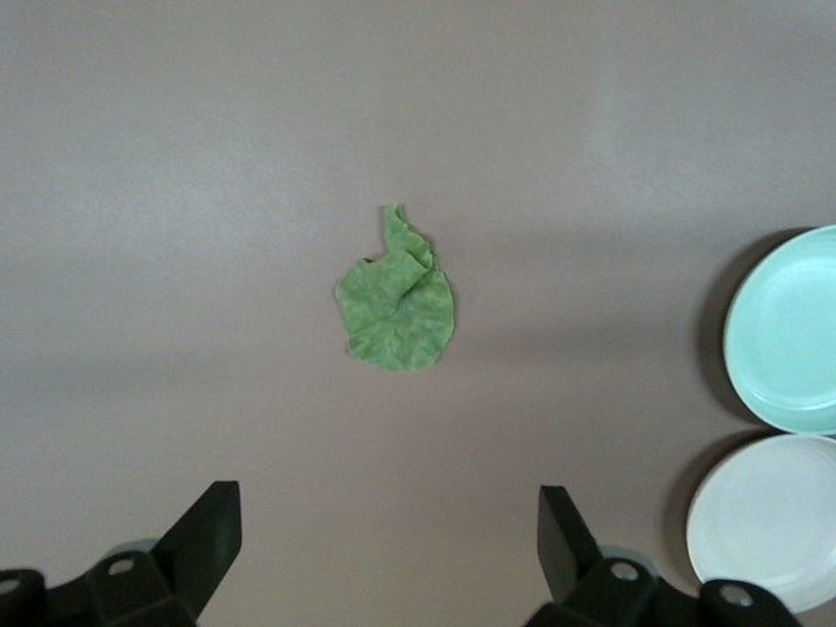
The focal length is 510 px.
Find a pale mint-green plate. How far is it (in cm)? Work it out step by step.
Pixel: (797, 328)
Edges: (779, 247), (779, 429)
Apparent size = 429 − 247 = 182 px
True size ≈ 17.2 cm
Depth = focal length × true size / apparent size = 510 × 17.2 / 182 = 48.2 cm
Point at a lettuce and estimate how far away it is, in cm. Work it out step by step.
Pixel: (397, 306)
Edges: (363, 360), (433, 250)
Apparent size = √((433 − 363)² + (360 − 250)²) = 130 px
True size ≈ 12.2 cm
Depth = focal length × true size / apparent size = 510 × 12.2 / 130 = 47.9 cm
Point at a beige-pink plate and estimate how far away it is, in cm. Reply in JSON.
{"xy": [770, 521], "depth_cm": 51.3}
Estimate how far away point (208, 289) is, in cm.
45.8
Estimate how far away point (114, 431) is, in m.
0.479
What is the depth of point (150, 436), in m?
0.482
